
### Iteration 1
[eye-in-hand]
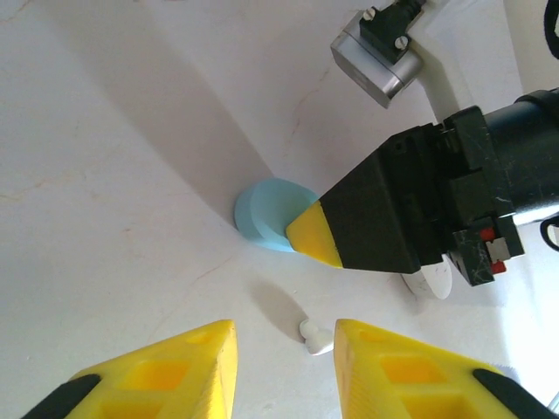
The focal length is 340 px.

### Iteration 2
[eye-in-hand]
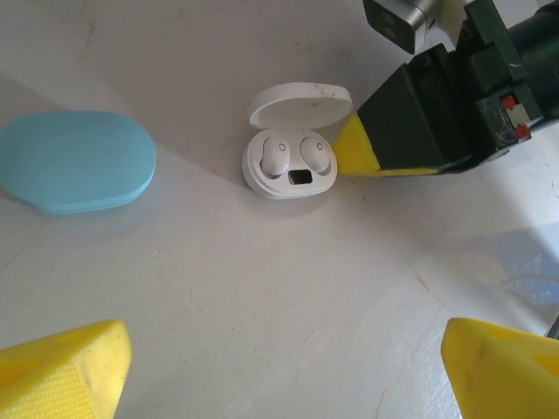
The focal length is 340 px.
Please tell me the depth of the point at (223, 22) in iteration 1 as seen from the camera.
0.228 meters
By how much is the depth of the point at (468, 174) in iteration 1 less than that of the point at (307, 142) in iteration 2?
0.075 meters
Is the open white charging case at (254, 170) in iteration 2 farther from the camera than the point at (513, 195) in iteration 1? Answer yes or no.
Yes
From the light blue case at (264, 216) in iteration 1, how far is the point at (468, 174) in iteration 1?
0.104 meters
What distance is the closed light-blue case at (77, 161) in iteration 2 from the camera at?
0.137 meters
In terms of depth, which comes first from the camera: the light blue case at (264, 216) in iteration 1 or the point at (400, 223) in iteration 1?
The point at (400, 223) in iteration 1
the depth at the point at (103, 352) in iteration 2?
0.082 meters
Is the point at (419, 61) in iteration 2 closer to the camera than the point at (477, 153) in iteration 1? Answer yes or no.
No
